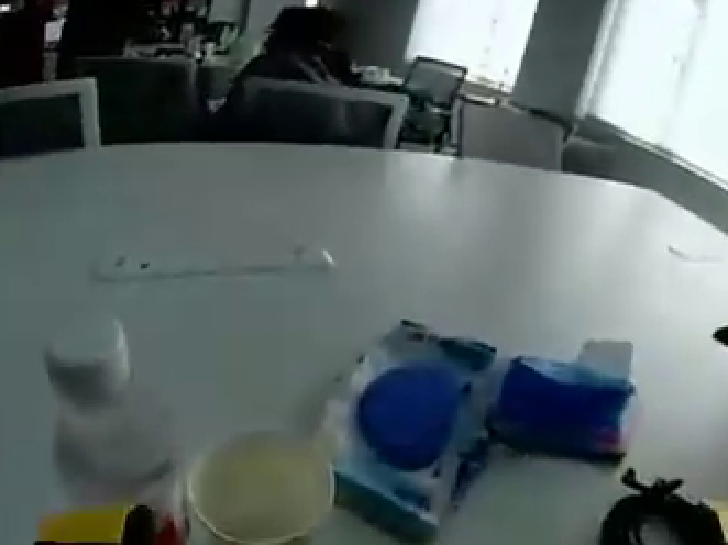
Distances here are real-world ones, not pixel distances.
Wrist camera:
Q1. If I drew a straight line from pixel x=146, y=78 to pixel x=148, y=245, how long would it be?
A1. About 108.6 centimeters, straight-line.

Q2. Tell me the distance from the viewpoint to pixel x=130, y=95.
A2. Approximately 138.8 centimeters.

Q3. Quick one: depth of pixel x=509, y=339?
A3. About 48.3 centimeters.

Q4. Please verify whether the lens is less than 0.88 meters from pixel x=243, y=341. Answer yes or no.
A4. yes

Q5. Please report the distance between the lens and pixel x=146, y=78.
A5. I'd estimate 136.0 centimeters.

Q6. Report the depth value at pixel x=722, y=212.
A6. The camera is 187.0 centimeters from pixel x=722, y=212.

